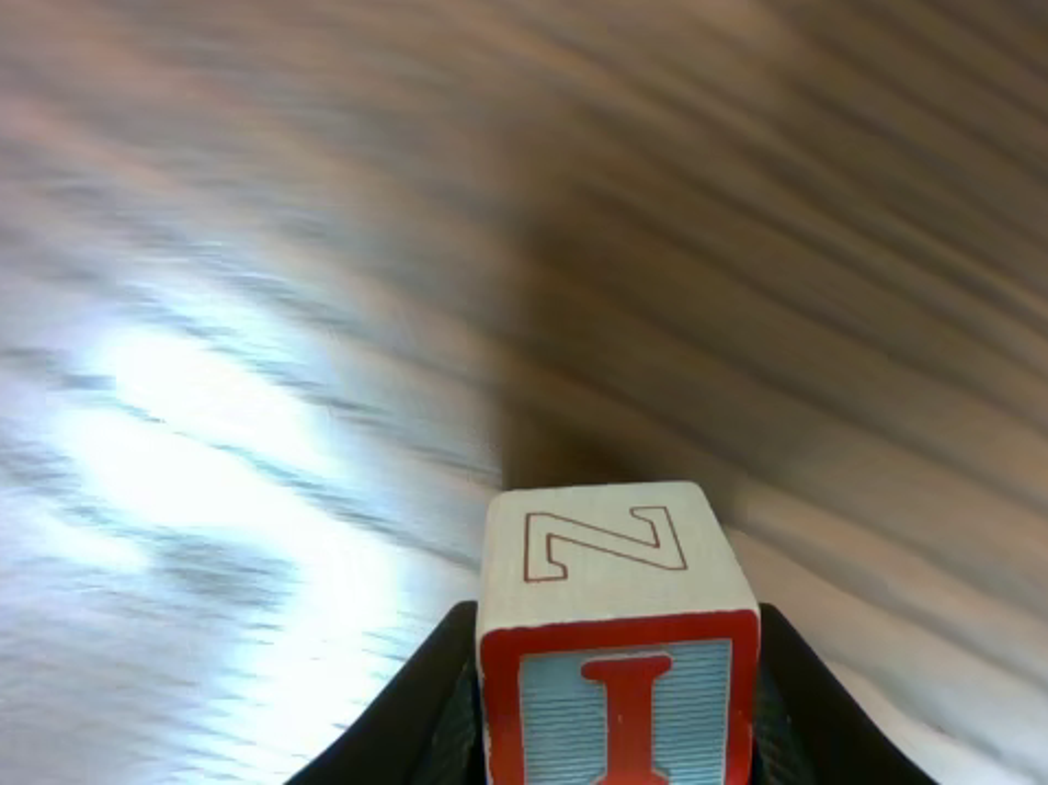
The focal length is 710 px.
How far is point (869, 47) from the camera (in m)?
0.10
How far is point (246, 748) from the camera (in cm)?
11.9
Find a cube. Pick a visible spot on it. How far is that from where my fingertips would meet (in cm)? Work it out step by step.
Where the fingertips would meet: at (605, 643), depth ≈ 9.5 cm
Cube: at (619, 608), depth ≈ 7.6 cm
Ahead = object depth − fingertip depth = 7.6 − 9.5 = -1.9 cm
Right of the fingertips ≈ 0.2 cm
Down from the fingertips ≈ -1.1 cm
Distance = √(ahead² + right² + down²) = √((-1.9)² + 0.2² + (-1.1)²) = 2.2 cm
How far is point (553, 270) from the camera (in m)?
0.10
